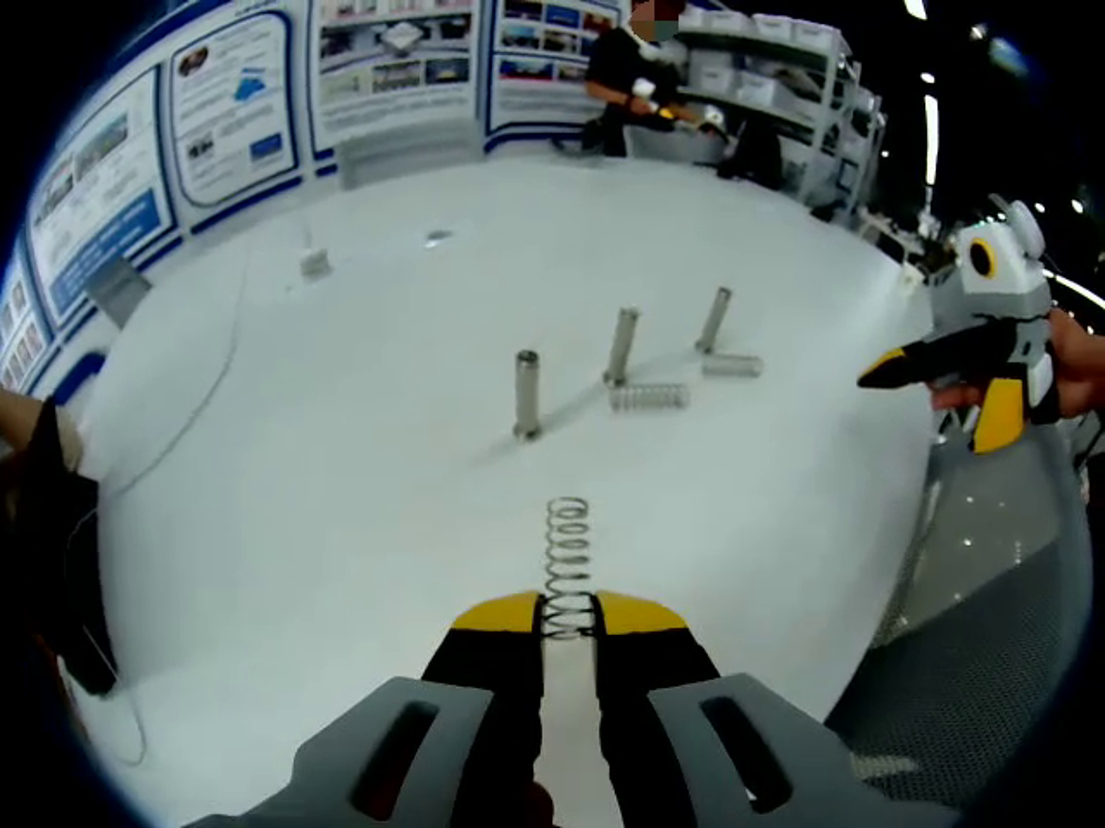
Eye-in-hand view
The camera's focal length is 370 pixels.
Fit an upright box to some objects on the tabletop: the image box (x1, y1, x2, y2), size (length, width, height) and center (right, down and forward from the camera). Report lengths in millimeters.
- metal pin: [513, 350, 540, 442], [13, 8, 57], [-14, -7, 197] mm

